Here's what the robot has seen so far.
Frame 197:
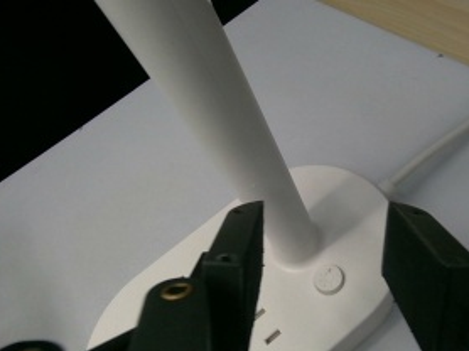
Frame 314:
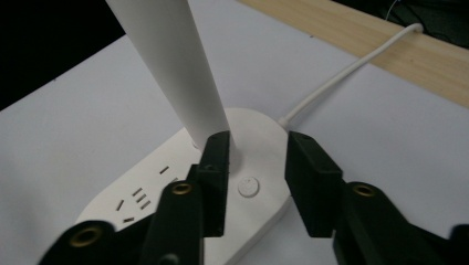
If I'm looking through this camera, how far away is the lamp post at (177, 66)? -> 8.6 centimetres.
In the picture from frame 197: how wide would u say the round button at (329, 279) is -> 1.3 centimetres.
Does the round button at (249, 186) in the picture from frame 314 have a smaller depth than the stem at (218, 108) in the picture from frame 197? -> No.
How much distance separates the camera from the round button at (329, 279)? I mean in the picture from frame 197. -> 17.1 centimetres.
